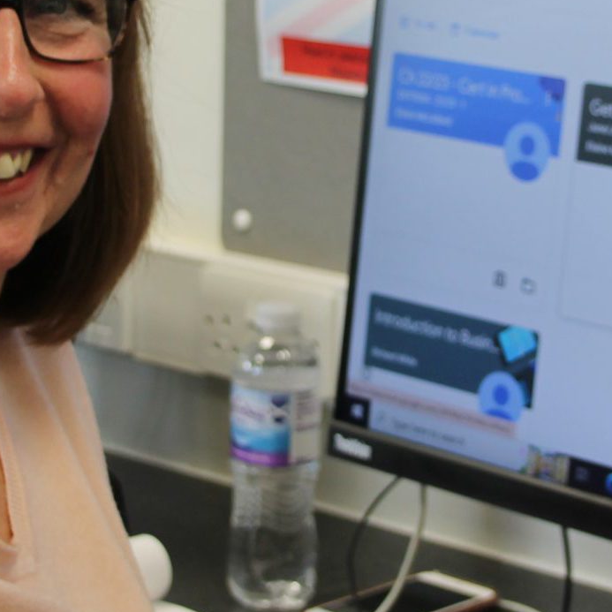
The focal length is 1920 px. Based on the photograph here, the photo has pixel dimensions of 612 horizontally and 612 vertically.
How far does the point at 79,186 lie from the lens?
3.51ft

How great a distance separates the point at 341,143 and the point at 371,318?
0.32 meters

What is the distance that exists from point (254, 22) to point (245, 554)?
1.53 feet

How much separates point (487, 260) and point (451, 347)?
0.07 meters

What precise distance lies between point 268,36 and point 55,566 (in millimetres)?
730

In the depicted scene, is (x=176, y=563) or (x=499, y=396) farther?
(x=176, y=563)

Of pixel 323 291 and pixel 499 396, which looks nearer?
pixel 499 396

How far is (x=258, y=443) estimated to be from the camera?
4.92 ft

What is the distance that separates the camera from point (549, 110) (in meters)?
1.22

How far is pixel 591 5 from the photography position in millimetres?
1198

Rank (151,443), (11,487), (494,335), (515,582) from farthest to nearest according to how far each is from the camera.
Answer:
(151,443) > (515,582) > (494,335) > (11,487)

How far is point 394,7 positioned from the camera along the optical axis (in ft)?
4.29

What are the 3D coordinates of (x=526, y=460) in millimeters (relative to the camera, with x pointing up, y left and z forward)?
(-103, -147, 1273)

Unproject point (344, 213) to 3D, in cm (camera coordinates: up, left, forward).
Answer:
(8, -3, 165)

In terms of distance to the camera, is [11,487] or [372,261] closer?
[11,487]

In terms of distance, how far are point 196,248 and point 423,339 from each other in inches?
20.2

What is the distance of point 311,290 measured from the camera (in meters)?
1.66

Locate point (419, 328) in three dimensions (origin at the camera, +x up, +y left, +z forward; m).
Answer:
(-0.02, -0.08, 1.32)

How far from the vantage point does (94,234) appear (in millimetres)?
1171

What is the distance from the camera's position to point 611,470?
123 cm

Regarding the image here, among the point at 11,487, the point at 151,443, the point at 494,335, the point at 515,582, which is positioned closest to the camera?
the point at 11,487

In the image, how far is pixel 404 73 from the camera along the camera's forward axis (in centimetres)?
130

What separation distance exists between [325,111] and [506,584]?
16.9 inches
